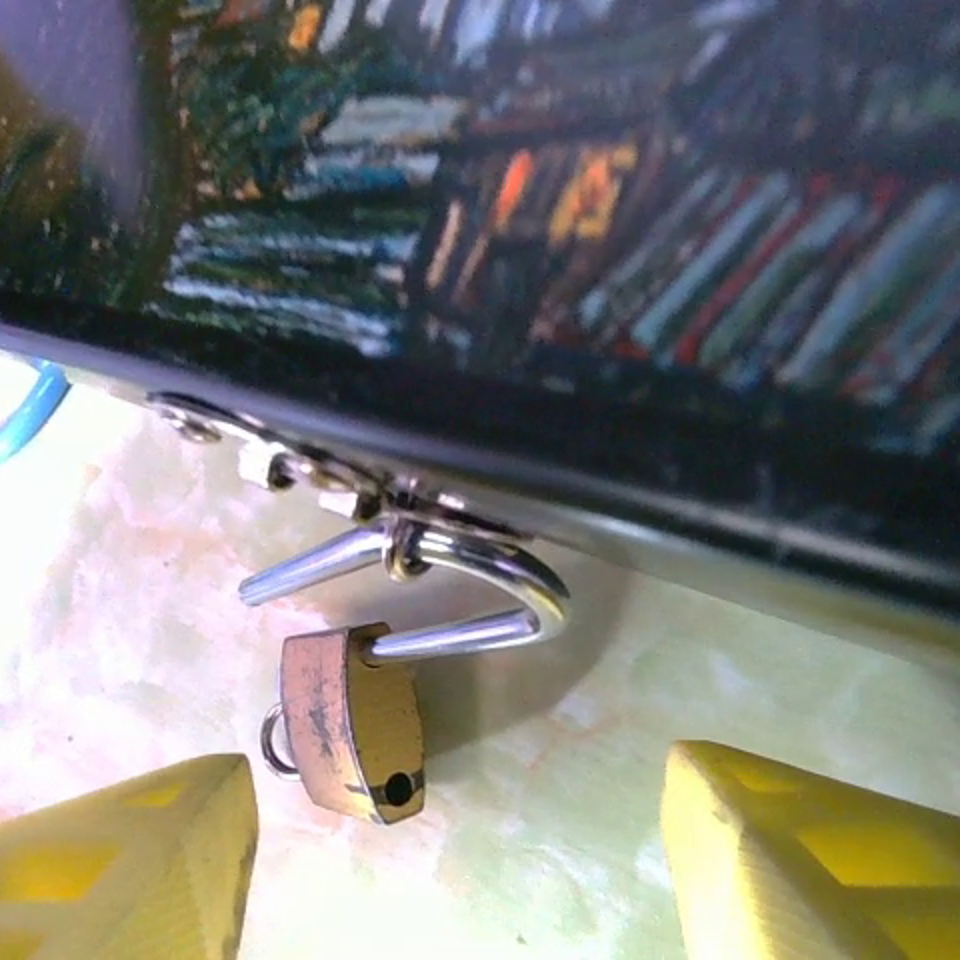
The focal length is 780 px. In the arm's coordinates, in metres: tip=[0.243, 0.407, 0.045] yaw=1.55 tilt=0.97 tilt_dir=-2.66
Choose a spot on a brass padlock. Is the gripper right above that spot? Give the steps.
Brass padlock: at (351, 725)
Spot straight below the gripper: (579, 783)
Gap right in the image ~ -0.026 m
Gap up in the image ~ 0.008 m
Image right, in the arm's axes = (cos(yaw), sin(yaw)) = (cos(1.55), sin(1.55)) = (0.021, 1.000)
Image up, in the arm's axes = (-sin(yaw), cos(yaw)) = (-1.000, 0.021)
Move = gap right * image right + gap up * image up = -0.026 * (0.021, 1.000) + 0.008 * (-1.000, 0.021) = (-0.009, -0.026) m
Goal = tip + move = (0.243, 0.407) + (-0.009, -0.026) = (0.234, 0.381) m
Length of the move = sqrt((-0.009)**2 + (-0.026)**2) = 0.028 m
Lined up (within 0.02 m)? 0.028 >= 0.02, so no
